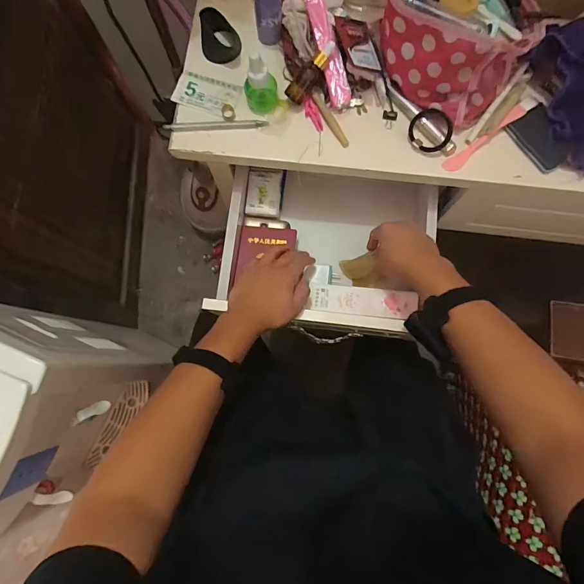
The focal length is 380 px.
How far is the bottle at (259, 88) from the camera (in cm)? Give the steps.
Edge pixels: (252, 54), (267, 114)
Real size ~ 7.9 cm
Size in pixels = sqrt((267 - 252)**2 + (114 - 54)**2) = 62 px
Distance from the camera = focal length * real size / size in pixels = 380 * 7.9 / 62 = 48.4 cm
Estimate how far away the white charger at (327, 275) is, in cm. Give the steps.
Edge pixels: (310, 281), (348, 283)
Real size ~ 6.0 cm
Size in pixels = sqrt((348 - 310)**2 + (283 - 281)**2) = 38 px
Distance from the camera = focal length * real size / size in pixels = 380 * 6.0 / 38 = 60.0 cm
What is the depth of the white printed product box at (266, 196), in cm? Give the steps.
Edge pixels: (266, 169), (261, 217)
Real size ~ 7.9 cm
Size in pixels = sqrt((266 - 261)**2 + (217 - 169)**2) = 48 px
Distance from the camera = focal length * real size / size in pixels = 380 * 7.9 / 48 = 62.5 cm
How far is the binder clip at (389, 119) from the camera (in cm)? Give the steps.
Edge pixels: (390, 110), (390, 129)
Real size ~ 2.6 cm
Size in pixels = 129 - 110 = 19 px
Distance from the camera = focal length * real size / size in pixels = 380 * 2.6 / 19 = 52.0 cm
